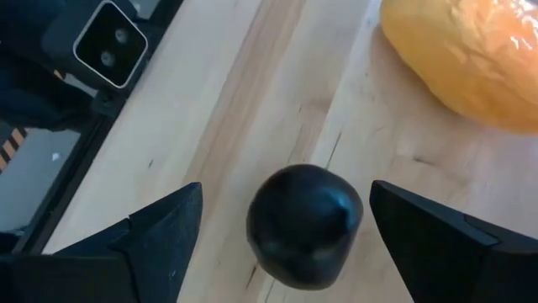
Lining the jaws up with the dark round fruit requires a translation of 5 mm right and 12 mm down.
